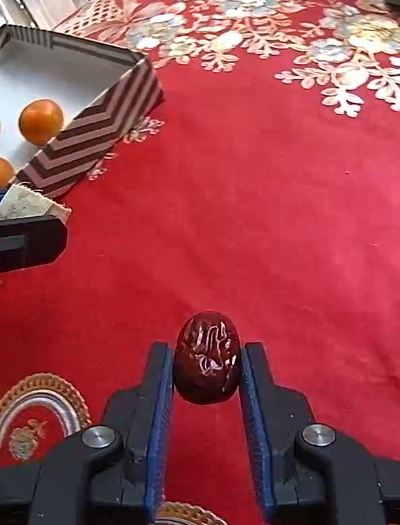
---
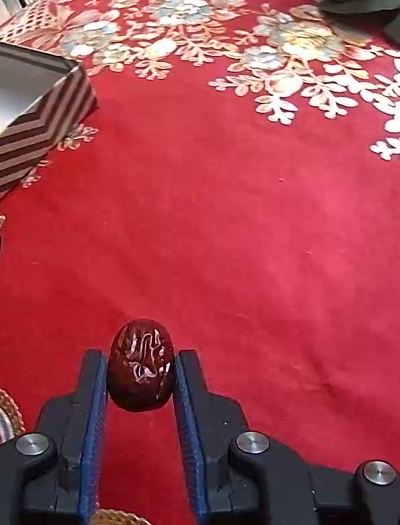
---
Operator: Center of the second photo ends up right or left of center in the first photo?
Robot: right
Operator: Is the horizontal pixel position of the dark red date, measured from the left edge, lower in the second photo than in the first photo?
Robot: yes
